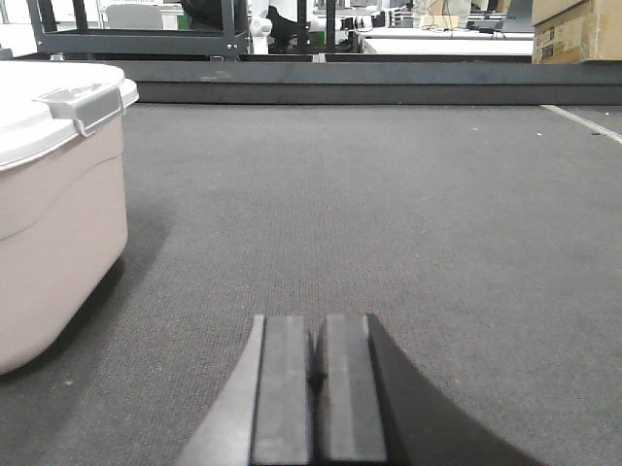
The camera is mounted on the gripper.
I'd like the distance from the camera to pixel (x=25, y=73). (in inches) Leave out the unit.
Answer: 15.3
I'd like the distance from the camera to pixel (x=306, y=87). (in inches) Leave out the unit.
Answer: 37.7
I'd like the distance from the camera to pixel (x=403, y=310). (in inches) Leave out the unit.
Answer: 14.0
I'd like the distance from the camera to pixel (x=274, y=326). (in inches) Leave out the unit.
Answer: 4.2
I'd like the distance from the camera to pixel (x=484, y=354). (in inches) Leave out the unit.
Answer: 12.3
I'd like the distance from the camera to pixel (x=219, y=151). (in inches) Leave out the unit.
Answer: 27.7
